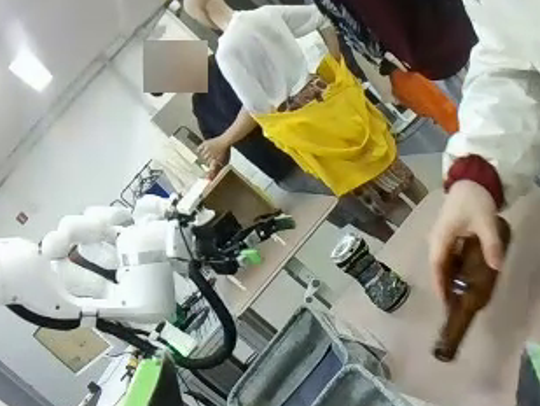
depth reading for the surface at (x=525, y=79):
29.1 in.
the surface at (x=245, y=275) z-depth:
97.5 in.
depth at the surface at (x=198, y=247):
42.0 in.
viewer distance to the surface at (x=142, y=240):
43.8 in.
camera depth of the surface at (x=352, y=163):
97.8 in.
